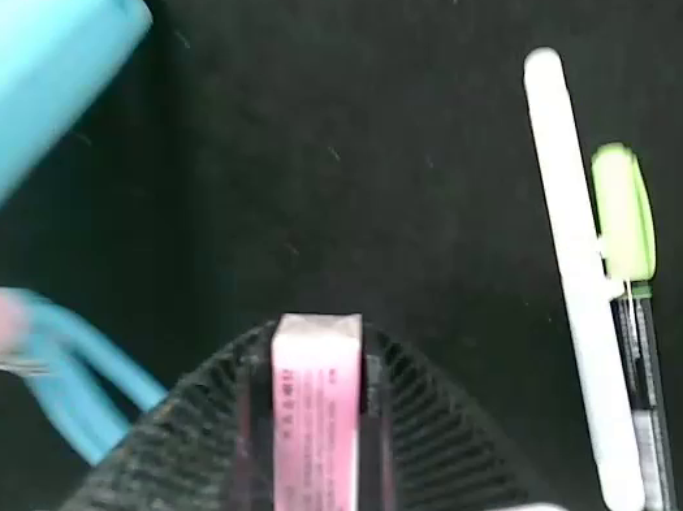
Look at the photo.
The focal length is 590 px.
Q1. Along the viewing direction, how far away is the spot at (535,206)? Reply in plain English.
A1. It's 18.9 cm away.

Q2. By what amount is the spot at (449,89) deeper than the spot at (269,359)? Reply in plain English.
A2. By about 7.4 cm.

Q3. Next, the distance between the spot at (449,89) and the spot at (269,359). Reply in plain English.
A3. It comes to 11.8 cm.

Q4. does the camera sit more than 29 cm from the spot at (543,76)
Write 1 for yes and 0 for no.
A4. 0

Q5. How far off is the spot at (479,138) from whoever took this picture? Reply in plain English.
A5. About 19.2 cm.

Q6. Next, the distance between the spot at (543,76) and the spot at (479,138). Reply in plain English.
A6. Straight line: 3.0 cm.

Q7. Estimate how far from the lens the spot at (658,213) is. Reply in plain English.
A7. The depth is 18.8 cm.

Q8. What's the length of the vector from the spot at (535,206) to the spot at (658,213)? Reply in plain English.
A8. 4.0 cm or so.

